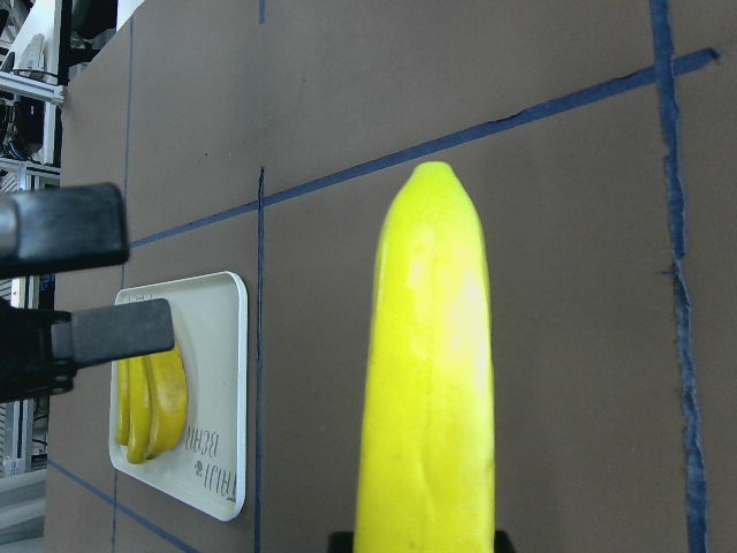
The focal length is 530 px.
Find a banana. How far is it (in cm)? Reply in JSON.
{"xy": [426, 475], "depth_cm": 11.4}
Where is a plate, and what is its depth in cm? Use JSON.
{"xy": [200, 472], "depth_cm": 62.7}
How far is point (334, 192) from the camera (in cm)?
48.6
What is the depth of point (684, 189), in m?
0.280
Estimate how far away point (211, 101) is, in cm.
67.2
